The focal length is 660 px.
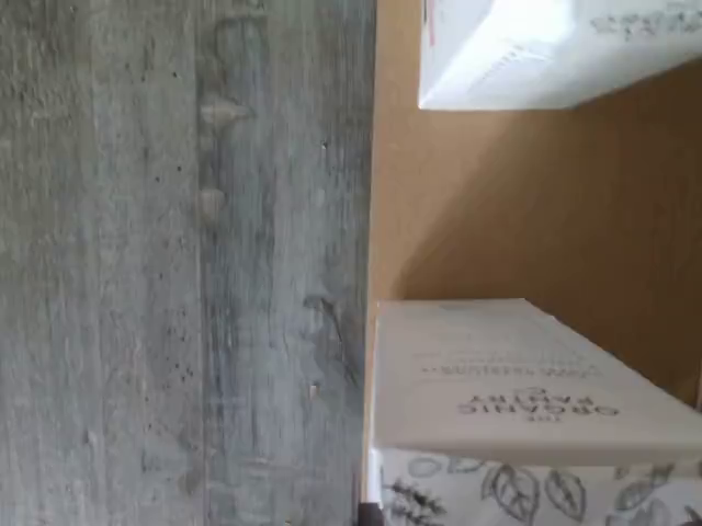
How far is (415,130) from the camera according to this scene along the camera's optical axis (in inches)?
11.43

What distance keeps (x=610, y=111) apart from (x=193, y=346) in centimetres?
24.5

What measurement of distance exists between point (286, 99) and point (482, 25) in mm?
224

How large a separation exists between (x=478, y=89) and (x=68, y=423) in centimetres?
29.3

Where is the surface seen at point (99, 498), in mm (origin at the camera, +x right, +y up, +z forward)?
(-150, -128, 382)

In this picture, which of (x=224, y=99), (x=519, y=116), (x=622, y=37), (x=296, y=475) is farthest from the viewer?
(x=296, y=475)

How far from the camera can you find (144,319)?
0.37 m

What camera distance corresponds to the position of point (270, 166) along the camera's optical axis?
0.36 metres

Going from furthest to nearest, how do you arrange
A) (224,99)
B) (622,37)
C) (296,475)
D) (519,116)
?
(296,475), (224,99), (519,116), (622,37)

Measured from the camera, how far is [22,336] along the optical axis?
1.207 ft

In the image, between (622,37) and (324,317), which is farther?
(324,317)

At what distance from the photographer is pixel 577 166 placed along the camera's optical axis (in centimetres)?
29.1

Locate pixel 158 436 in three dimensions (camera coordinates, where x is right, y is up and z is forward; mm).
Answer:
(-115, -92, 377)

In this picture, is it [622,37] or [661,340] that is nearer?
[622,37]

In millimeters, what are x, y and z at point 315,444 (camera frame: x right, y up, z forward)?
(-26, -97, 381)

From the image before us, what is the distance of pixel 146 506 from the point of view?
1.257 ft

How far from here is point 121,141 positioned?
355 millimetres

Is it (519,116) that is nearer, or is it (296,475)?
(519,116)

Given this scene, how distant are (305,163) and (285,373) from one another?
118mm

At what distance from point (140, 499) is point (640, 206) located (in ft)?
1.01

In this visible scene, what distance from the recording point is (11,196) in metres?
0.36

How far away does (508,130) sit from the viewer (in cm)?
29.0

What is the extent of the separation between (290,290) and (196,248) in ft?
0.18
